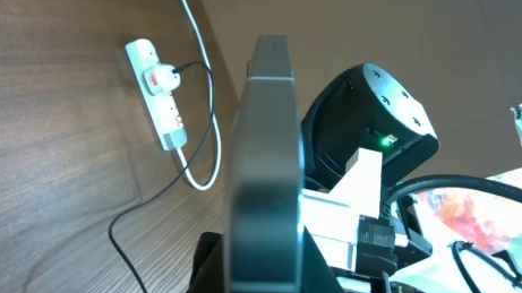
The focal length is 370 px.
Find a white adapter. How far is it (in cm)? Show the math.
Pixel: (157, 79)
Edge pixels: (143, 38), (182, 146)
Size in the image = √((182 - 143)² + (146 - 38)²) = 115 px
Actual size ≈ 20.4 cm
Depth = focal length · actual size / size in the image = 370 · 20.4 / 115 = 65.6 cm
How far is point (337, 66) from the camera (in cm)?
93.9
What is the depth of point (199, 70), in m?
0.868
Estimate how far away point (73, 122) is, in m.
0.484
